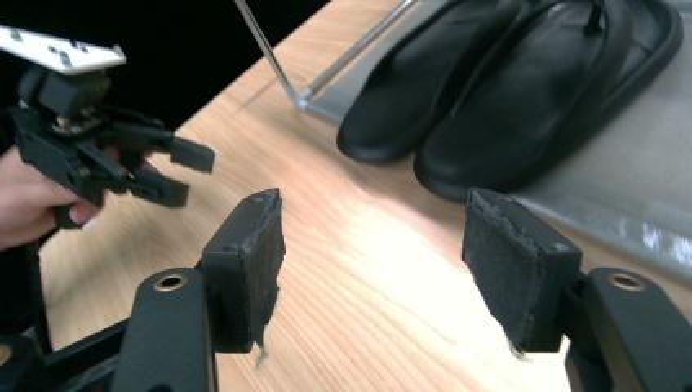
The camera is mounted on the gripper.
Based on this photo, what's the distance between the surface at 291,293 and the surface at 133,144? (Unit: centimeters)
The direct distance between the surface at 291,293 and the surface at 133,144 works out to 19.1 centimeters.
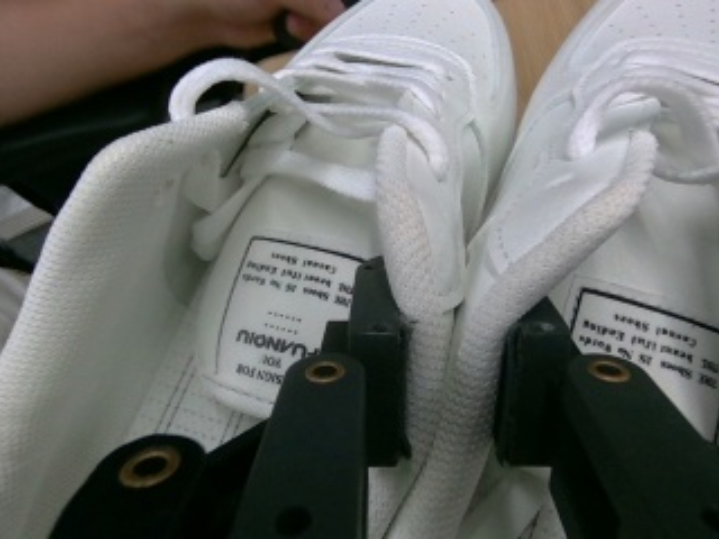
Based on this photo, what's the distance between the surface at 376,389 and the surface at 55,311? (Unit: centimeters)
The direct distance between the surface at 376,389 and the surface at 55,311 works out to 5.8 centimeters.
